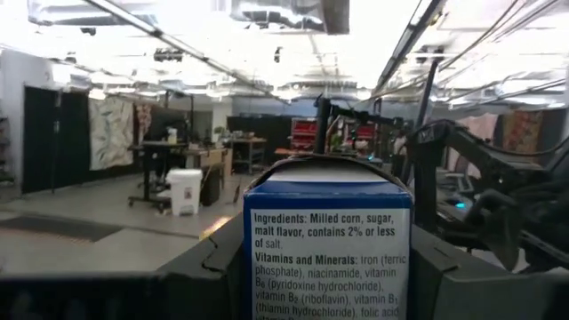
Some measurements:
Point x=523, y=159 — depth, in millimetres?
478 mm

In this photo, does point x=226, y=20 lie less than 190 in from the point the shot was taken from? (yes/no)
yes

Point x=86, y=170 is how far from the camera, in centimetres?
484.9 cm

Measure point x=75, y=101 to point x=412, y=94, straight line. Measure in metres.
5.783 m

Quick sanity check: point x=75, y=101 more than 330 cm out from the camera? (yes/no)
yes

